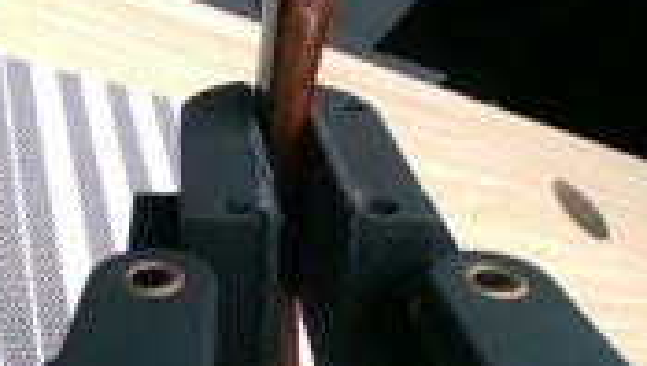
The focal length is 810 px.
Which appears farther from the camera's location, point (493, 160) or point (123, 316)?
point (493, 160)

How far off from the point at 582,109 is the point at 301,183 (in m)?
1.817

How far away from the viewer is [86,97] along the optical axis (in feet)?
1.043

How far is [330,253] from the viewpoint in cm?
8.7

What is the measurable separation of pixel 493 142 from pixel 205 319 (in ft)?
1.657

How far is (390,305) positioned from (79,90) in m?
0.263

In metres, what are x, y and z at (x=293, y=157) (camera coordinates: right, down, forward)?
(-0.004, -0.003, 0.102)

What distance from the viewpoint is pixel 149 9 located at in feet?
1.289

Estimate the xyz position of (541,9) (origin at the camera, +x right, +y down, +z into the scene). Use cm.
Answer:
(45.9, -37.6, 177.7)

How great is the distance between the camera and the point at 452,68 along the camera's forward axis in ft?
6.149

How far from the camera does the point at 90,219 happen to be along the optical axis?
11.05 inches

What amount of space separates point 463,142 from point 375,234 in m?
0.453

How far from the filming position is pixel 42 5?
1.109ft

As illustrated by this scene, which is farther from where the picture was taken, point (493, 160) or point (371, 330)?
point (493, 160)

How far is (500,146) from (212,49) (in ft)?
0.779

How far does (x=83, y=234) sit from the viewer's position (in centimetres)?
27.4

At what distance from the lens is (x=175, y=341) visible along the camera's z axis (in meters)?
0.064

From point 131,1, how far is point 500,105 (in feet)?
5.477

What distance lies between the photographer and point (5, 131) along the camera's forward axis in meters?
0.277

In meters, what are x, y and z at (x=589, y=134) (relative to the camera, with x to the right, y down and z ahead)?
(0.553, -0.107, 1.800)
